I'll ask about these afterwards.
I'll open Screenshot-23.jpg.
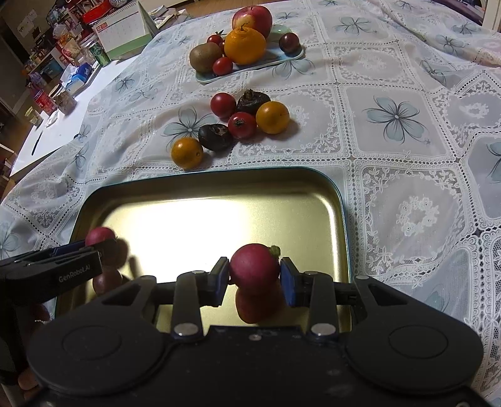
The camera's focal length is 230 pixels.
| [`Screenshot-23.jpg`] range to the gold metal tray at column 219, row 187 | 0.24 m |
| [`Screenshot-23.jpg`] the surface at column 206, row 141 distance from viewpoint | 0.26 m |
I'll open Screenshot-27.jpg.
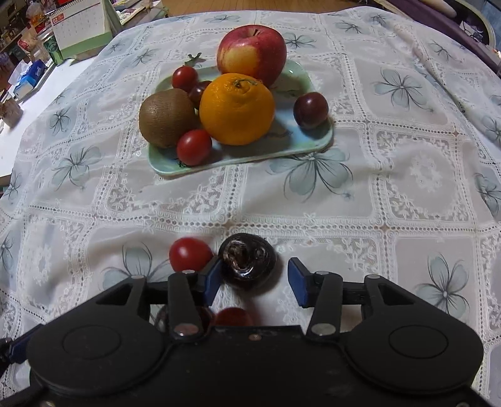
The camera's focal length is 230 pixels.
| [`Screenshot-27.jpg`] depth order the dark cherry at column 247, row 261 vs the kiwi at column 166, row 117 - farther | the kiwi |
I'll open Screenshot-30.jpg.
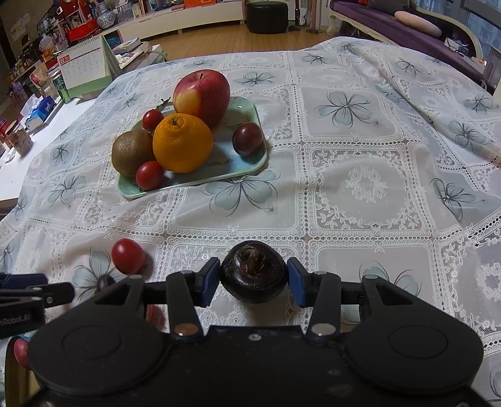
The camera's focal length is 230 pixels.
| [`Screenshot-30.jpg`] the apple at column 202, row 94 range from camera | 0.25 m |
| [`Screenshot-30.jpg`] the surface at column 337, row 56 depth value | 0.46 m |
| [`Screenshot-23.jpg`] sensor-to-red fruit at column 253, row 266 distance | 0.13 m |
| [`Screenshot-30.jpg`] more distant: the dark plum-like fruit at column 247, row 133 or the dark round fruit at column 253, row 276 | the dark plum-like fruit |
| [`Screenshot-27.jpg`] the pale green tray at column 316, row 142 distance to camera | 0.22 m |
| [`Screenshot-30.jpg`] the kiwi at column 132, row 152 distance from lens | 0.24 m |
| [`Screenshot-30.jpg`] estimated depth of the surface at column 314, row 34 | 1.77 m |
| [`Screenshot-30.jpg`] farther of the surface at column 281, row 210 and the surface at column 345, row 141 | the surface at column 345, row 141 |
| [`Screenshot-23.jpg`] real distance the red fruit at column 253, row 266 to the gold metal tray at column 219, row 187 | 0.13 m |
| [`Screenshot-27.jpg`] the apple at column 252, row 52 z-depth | 0.19 m |
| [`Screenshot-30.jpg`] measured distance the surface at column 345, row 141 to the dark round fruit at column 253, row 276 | 0.21 m |
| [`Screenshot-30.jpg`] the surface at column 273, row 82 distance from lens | 0.37 m |
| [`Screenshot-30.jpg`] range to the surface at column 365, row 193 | 0.22 m |
